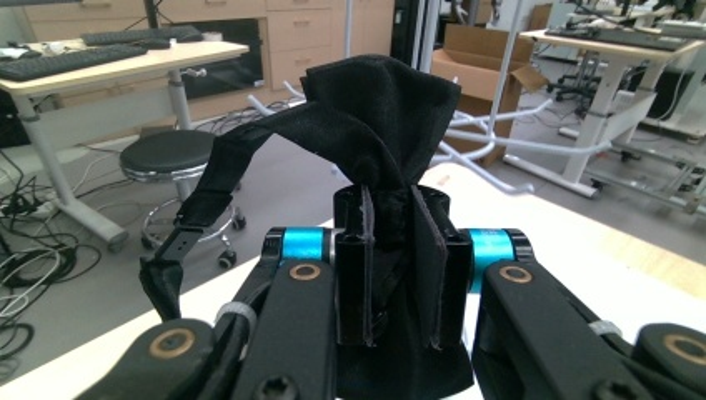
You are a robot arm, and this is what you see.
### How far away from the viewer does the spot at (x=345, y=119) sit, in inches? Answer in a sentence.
The distance from the camera to the spot at (x=345, y=119) is 3.9 in.

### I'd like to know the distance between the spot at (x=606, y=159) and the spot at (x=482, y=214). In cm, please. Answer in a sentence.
The actual distance between the spot at (x=606, y=159) and the spot at (x=482, y=214) is close to 225.1 cm.

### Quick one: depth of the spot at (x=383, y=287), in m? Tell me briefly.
The depth of the spot at (x=383, y=287) is 0.091 m.

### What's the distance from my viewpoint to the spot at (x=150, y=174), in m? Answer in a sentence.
The camera is separated from the spot at (x=150, y=174) by 1.033 m.

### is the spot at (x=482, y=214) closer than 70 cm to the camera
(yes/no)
yes

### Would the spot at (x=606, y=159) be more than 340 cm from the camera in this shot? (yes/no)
no

